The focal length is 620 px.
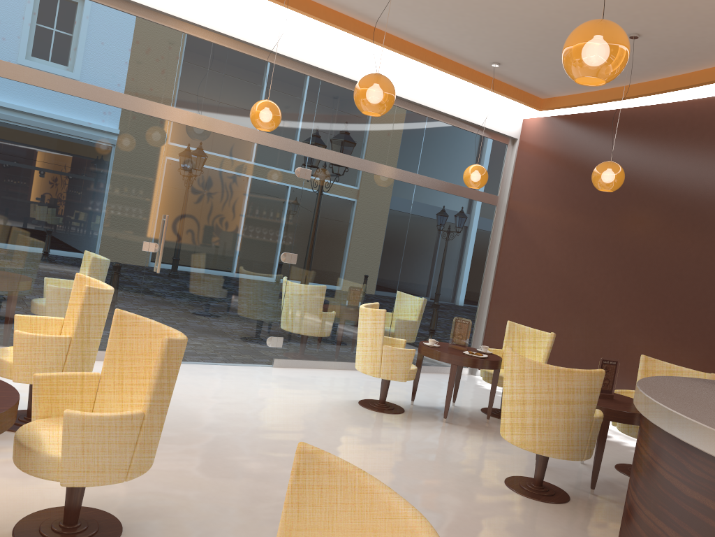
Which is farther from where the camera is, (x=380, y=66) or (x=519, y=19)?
(x=380, y=66)

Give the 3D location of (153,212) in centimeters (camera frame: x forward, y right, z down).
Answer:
(633, -208, -57)

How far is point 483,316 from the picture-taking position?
9092 millimetres

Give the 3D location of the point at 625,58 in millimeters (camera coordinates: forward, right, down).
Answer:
(2795, 1209, -947)

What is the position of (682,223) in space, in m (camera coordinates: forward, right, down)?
(6.76, 3.55, -0.49)

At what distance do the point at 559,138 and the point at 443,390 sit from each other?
3746 millimetres

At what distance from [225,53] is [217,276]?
2.37 m

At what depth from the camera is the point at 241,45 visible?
661cm

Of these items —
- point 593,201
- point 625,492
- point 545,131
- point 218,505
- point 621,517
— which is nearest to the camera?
point 218,505

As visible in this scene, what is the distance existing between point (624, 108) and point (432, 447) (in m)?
4.96

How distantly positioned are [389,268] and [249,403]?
309 centimetres

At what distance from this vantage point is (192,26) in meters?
6.30

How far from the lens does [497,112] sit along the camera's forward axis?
8.67 meters

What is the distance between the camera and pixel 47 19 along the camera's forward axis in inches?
220

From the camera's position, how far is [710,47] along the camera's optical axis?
5887mm

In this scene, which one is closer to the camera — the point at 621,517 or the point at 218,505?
the point at 218,505

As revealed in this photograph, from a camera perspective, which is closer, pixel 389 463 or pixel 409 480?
pixel 409 480

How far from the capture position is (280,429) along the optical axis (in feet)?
16.4

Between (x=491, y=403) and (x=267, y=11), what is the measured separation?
4753 mm

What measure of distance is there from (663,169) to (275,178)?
4.42 metres

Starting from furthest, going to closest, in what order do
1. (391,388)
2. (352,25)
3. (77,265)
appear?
(391,388), (352,25), (77,265)

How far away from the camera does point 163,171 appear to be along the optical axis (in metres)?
6.33

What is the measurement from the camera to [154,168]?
20.6 ft
